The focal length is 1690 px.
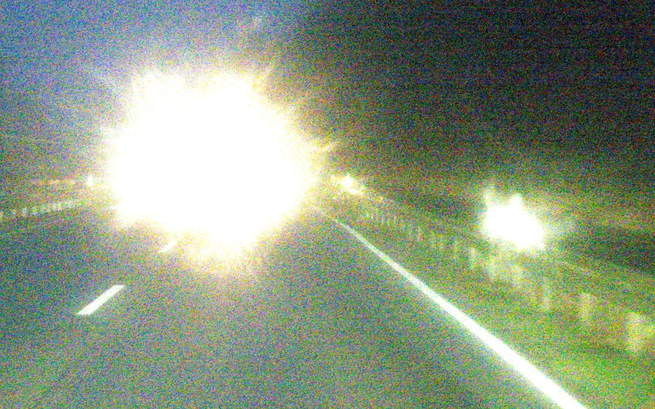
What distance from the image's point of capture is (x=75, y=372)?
11.8 metres

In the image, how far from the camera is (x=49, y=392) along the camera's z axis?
10921mm

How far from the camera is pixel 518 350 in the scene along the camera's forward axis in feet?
44.1

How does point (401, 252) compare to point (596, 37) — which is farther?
point (596, 37)

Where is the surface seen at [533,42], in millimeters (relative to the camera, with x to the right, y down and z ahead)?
(5553, -4343, 45581)

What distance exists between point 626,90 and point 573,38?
5.69m

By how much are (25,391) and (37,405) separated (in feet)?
2.22

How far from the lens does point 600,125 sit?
30.1 metres

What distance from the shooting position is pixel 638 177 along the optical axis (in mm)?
21239

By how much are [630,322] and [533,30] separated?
30.3m

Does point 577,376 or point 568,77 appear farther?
point 568,77

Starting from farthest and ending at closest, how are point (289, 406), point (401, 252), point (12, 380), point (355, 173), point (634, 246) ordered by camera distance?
1. point (355, 173)
2. point (401, 252)
3. point (634, 246)
4. point (12, 380)
5. point (289, 406)

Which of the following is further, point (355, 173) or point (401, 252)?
point (355, 173)

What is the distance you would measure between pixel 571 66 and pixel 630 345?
23.0 metres

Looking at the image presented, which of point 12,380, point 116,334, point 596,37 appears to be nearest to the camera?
point 12,380

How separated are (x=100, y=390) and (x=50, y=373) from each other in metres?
0.71

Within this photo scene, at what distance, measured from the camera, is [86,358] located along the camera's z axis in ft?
41.1

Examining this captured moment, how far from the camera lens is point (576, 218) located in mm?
22697

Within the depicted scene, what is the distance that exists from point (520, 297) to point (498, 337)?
313 cm

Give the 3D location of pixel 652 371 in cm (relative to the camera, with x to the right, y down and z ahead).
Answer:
(222, 114, 1160)

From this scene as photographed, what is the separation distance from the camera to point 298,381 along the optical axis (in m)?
11.2

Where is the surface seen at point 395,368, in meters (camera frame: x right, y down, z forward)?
(0.48, 1.16, 12.06)

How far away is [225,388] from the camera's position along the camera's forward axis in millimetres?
10888
